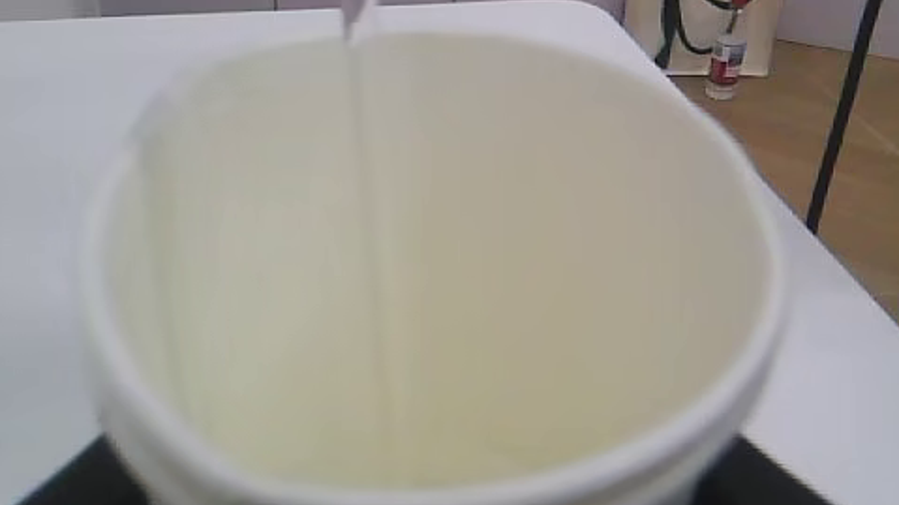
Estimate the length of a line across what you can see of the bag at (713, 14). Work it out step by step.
Real span ≈ 36.0 cm
Edge pixels: (626, 13), (778, 16)
Apparent span = √((778 − 626)² + (16 − 13)²) = 152 px
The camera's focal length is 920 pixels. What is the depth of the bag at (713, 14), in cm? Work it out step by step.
Distance from the camera = focal length × real span / apparent span = 920 × 36.0 / 152 = 217.9 cm
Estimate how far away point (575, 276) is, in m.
0.119
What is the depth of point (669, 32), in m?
2.211
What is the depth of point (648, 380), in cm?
11.2
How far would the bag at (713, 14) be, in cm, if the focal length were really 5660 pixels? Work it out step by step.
Distance from the camera = focal length × real span / apparent span = 5660 × 36.0 / 152 = 1340.5 cm
